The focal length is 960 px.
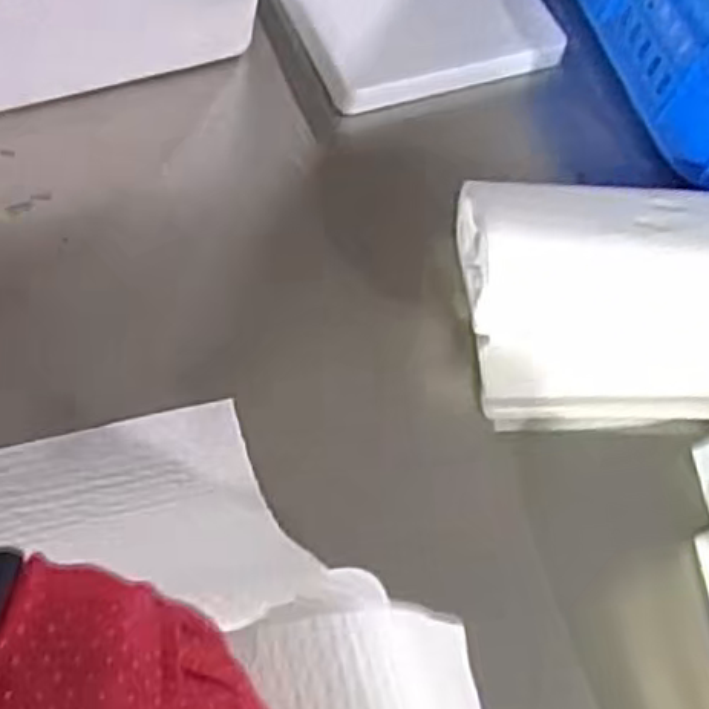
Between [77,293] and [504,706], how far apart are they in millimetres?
329

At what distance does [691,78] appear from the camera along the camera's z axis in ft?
2.109

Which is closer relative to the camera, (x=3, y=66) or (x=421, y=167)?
(x=3, y=66)

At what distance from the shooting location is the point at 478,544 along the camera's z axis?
1.795ft

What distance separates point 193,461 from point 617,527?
24.3 centimetres

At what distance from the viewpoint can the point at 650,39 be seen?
0.694 m

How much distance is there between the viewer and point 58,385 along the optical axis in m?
0.546

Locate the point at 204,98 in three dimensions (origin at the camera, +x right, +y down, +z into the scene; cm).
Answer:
(-10.7, -18.1, 65.4)

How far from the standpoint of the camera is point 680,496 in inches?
23.13

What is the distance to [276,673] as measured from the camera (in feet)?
1.234

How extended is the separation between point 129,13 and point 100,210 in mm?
126

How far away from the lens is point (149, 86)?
2.101 feet

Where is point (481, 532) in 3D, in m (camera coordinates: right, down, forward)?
(0.066, 0.096, 0.551)

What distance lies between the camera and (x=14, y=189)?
57.8cm

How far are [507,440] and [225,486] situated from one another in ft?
0.546

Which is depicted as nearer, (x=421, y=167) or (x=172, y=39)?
(x=172, y=39)

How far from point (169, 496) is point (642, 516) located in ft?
0.885

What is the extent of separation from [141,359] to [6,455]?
99 millimetres

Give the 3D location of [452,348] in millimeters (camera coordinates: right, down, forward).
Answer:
(55, -6, 587)

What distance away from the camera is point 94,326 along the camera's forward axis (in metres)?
0.566
